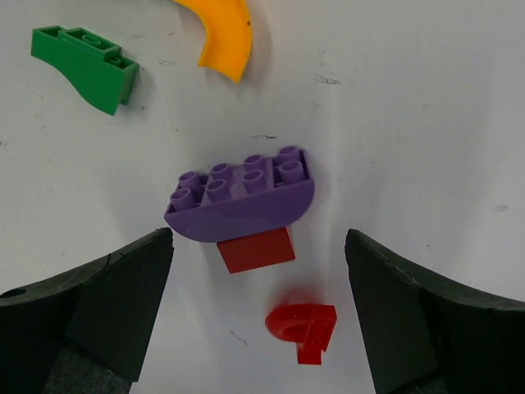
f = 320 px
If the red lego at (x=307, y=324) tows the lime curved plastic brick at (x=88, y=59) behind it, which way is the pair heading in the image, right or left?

right

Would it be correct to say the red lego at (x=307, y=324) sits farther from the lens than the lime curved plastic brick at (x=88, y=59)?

yes

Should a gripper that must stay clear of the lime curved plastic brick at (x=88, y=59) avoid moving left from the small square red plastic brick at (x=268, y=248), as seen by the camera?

yes

